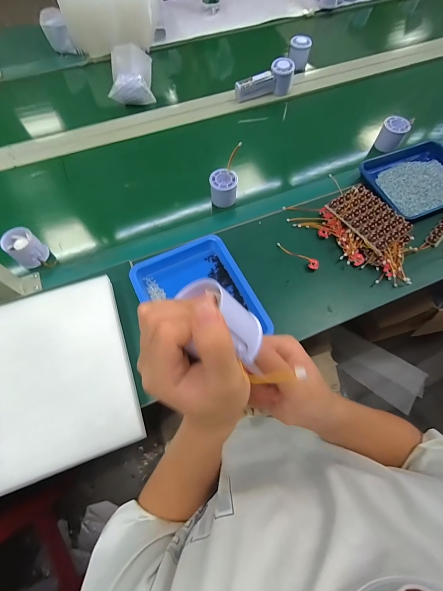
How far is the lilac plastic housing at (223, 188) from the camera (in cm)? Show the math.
Edge pixels: (223, 168), (223, 208)
Physical size ≈ 8.3 cm
Size in pixels = 208 - 168 = 40 px
Focal length ≈ 270 px
Distance = focal length * physical size / size in pixels = 270 * 8.3 / 40 = 56.0 cm
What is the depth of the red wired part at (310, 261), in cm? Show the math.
Edge pixels: (276, 246), (319, 265)
Physical size ≈ 8.7 cm
Size in pixels = sqrt((319 - 276)^2 + (265 - 246)^2) = 47 px
Distance = focal length * physical size / size in pixels = 270 * 8.7 / 47 = 50.0 cm
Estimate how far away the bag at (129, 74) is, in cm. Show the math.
Edge pixels: (131, 43), (131, 105)
Physical size ≈ 16.3 cm
Size in pixels = 105 - 43 = 62 px
Distance = focal length * physical size / size in pixels = 270 * 16.3 / 62 = 71.0 cm
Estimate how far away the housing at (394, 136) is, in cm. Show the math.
Edge pixels: (402, 117), (379, 152)
Physical size ≈ 9.8 cm
Size in pixels = sqrt((402 - 379)^2 + (152 - 117)^2) = 42 px
Distance = focal length * physical size / size in pixels = 270 * 9.8 / 42 = 63.0 cm
